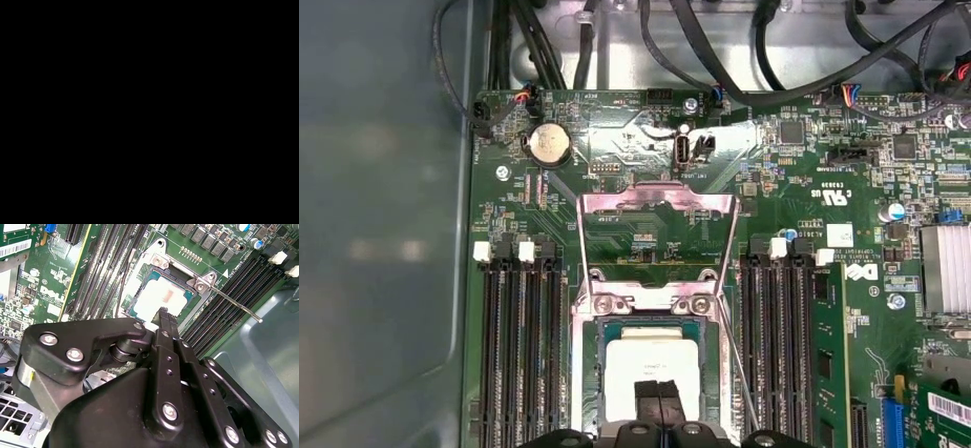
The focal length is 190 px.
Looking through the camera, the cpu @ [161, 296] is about 18cm away.
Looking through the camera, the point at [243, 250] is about 16cm away.
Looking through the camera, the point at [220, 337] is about 21cm away.
